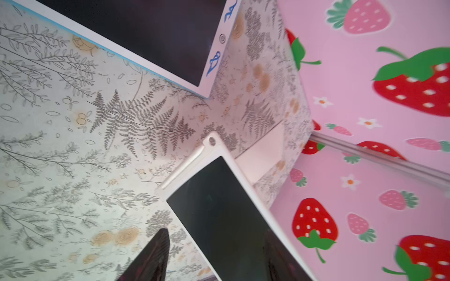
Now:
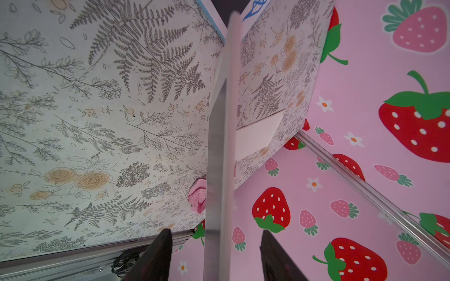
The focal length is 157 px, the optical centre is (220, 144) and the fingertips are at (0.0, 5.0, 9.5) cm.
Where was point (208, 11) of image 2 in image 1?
[177, 82]
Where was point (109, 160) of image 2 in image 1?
[135, 214]
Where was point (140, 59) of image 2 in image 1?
[138, 132]
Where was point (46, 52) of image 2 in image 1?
[79, 152]
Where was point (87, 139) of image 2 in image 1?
[115, 202]
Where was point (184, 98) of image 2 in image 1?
[180, 146]
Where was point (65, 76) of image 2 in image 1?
[92, 163]
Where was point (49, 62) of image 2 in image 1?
[81, 158]
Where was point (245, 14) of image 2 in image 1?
[206, 70]
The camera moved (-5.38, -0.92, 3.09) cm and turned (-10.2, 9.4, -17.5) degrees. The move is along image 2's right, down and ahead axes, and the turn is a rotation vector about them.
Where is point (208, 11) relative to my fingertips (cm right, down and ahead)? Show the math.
In image 1: (177, 82)
Lens distortion: small
Without the rotation = (177, 82) rotated by (10.2, -9.4, 17.5) degrees = (171, 26)
Parallax in x = 171 - 208 = -37 px
Pixels from centre = 171 - 220 = -49 px
Depth = (focal length * move right - pixels from centre * move ahead) / parallax = (157 * (-5.38) - (-49) * 3.09) / (-37) = (-844.66 - (-151.41)) / (-37) = -693.25 / (-37) = 18.7 cm
Right of the camera: about -1.4 cm
Down from the camera: about -14.9 cm
From the fingertips = (right, down, depth) - fingertips = (-1.4, -14.9, 18.7) - (0.0, 5.0, 9.5) = (-1.4, -19.9, 9.2) cm
Between the fingers? no
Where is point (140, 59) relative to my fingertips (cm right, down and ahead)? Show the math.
In image 1: (138, 132)
Lens distortion: small
Without the rotation = (138, 132) rotated by (10.2, -9.4, 17.5) degrees = (111, 68)
Parallax in x = 111 - 140 = -29 px
Pixels from centre = 111 - 220 = -109 px
Depth = (focal length * move right - pixels from centre * move ahead) / parallax = (157 * (-5.38) - (-109) * 3.09) / (-29) = (-844.66 - (-336.81)) / (-29) = -507.85 / (-29) = 17.5 cm
Right of the camera: about -8.9 cm
Down from the camera: about -8.9 cm
From the fingertips = (right, down, depth) - fingertips = (-8.9, -8.9, 17.5) - (0.0, 5.0, 9.5) = (-8.9, -13.9, 8.0) cm
Between the fingers? no
